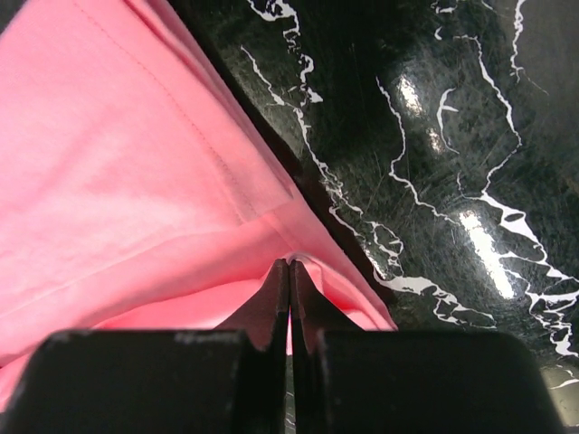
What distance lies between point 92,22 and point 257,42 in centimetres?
5.8

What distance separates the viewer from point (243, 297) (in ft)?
0.66

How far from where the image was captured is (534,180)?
14.4 cm

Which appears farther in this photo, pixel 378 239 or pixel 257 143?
pixel 378 239

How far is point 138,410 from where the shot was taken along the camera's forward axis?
3.0 centimetres

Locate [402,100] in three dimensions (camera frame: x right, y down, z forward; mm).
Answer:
(40, -44, 129)

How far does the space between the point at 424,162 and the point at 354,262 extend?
0.225ft

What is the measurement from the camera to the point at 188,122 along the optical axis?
0.14 m

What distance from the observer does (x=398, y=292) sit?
0.20 metres

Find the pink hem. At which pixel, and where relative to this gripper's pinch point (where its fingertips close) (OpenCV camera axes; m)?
[118,181], offset (-0.080, -0.038, 0.015)

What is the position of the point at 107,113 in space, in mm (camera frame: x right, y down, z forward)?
(-76, -44, 145)

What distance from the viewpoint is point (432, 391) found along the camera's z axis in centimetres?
3.0

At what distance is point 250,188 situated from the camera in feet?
0.50

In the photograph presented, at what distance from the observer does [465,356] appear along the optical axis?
0.03m

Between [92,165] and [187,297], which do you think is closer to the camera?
[92,165]

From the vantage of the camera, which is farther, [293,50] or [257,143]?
[257,143]

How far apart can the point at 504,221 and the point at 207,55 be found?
144 mm

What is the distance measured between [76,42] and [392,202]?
0.460 feet
